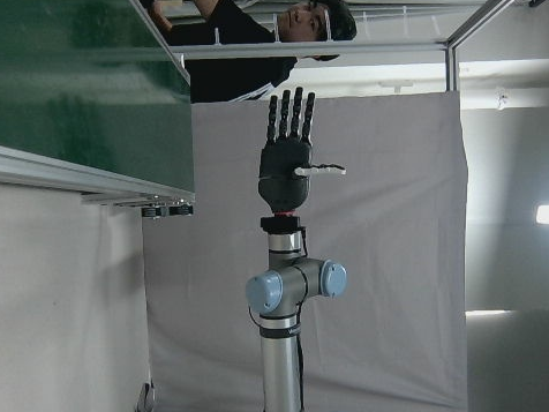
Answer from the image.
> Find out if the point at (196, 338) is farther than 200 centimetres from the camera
No.
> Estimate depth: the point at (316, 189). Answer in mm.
1524 millimetres.
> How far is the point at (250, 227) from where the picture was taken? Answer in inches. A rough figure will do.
60 inches.
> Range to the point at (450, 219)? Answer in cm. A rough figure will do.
152 centimetres.
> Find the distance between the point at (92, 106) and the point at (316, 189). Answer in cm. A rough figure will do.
97 centimetres.
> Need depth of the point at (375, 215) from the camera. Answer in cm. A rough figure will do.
152 centimetres.
